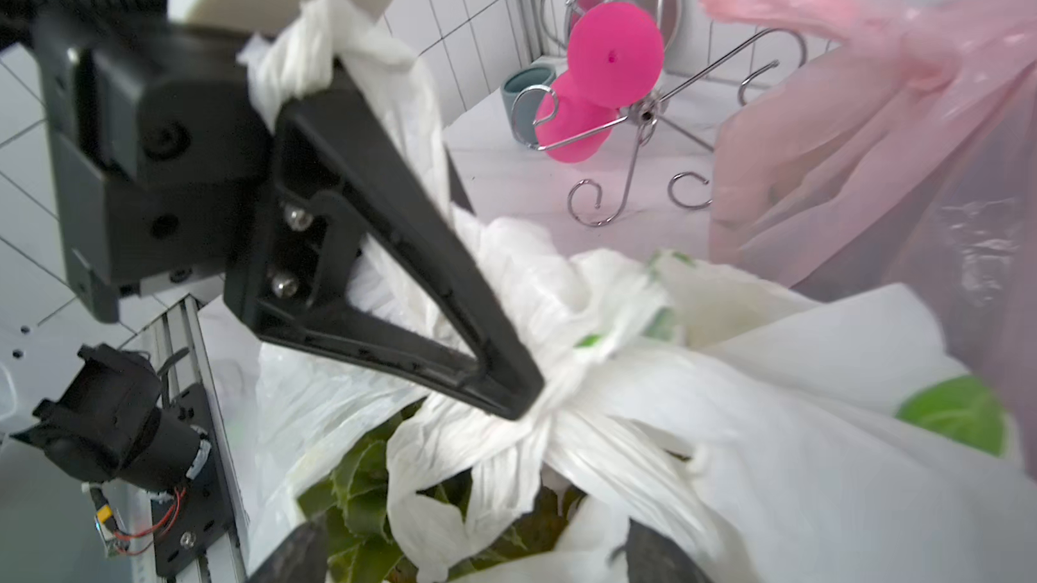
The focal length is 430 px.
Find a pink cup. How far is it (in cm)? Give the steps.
Position in the image: (616, 49)
Opposite edges: (567, 55), (664, 55)
Size in the image = 664 - 567 = 97 px
Real size: about 7.5 cm
Distance = focal length * real size / size in the image = 430 * 7.5 / 97 = 33.2 cm
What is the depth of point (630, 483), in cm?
10.2
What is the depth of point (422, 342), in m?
0.112
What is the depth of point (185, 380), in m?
0.527
